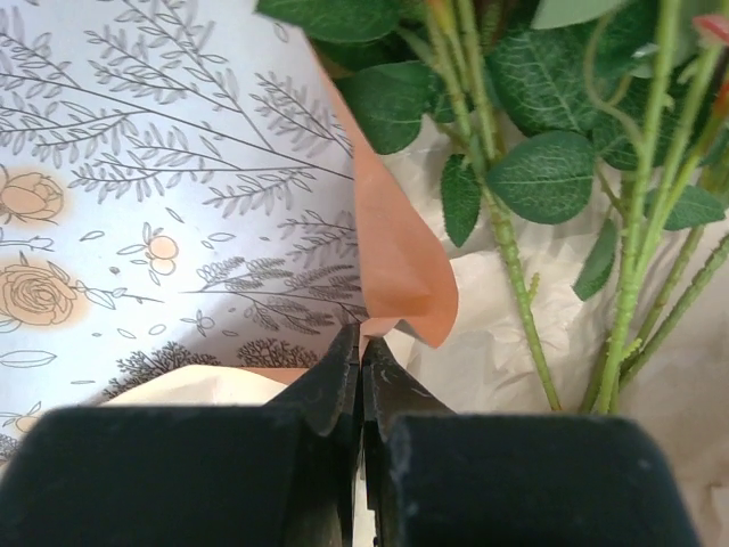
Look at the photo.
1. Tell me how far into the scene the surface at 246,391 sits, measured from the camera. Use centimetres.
19.7 centimetres
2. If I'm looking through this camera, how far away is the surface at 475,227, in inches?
7.1 inches
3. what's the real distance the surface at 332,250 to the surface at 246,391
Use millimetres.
75 millimetres
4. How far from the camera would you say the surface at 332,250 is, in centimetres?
18.0 centimetres
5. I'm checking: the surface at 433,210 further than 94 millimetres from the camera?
yes
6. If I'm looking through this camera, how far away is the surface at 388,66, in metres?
0.134 metres
